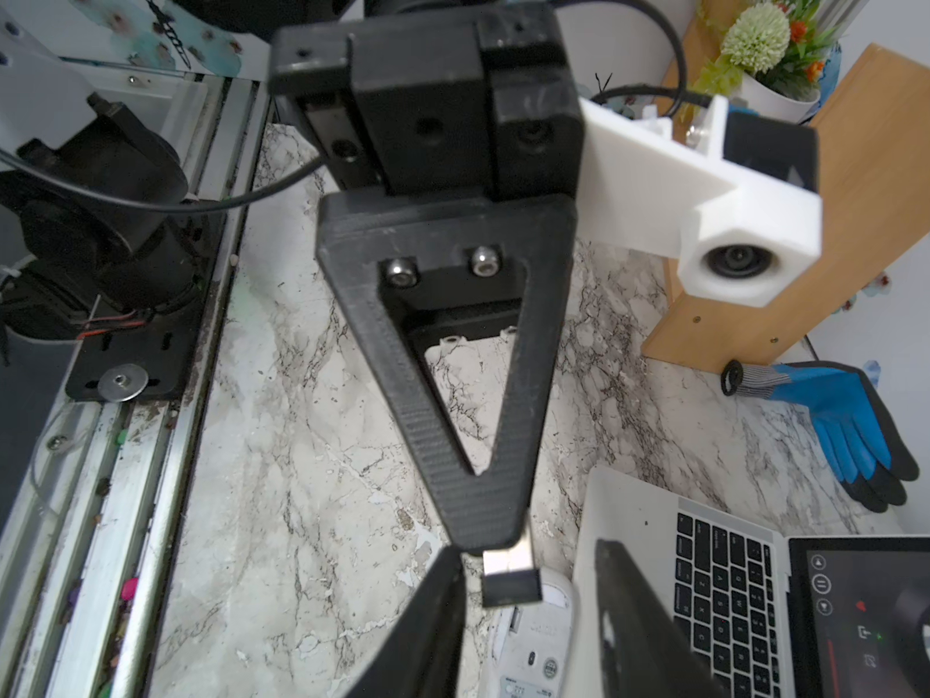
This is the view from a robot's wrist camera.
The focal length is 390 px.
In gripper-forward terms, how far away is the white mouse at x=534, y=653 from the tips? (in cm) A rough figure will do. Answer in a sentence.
The axial distance from the jaws to the white mouse at x=534, y=653 is 9 centimeters.
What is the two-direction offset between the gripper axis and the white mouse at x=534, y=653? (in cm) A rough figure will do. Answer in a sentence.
Aligning the claw with the white mouse at x=534, y=653 in gripper coordinates takes 1 centimeter to the right and 22 centimeters down.
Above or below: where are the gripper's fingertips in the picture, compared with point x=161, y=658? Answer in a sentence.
In the picture, the gripper's fingertips are above point x=161, y=658.
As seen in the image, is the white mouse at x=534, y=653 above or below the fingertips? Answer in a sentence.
In the image, the white mouse at x=534, y=653 is below the fingertips.
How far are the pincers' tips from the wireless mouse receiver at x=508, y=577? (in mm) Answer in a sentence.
The gap between the jaw tips and the wireless mouse receiver at x=508, y=577 is about 13 millimeters.
